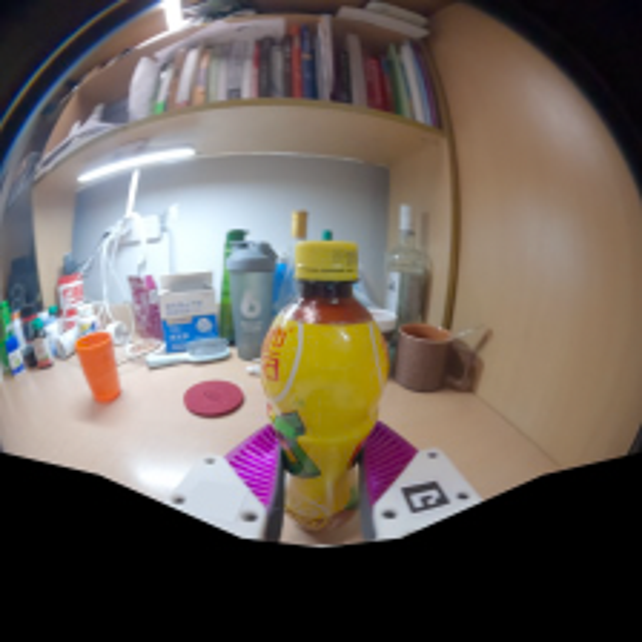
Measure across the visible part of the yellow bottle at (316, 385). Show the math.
Real span ~ 4.4 cm
Endpoints: (265, 385), (382, 385)
Span in the image = 382 - 265 = 117 px
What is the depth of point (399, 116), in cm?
31.3
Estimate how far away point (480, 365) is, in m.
0.358
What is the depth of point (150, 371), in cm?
37.6
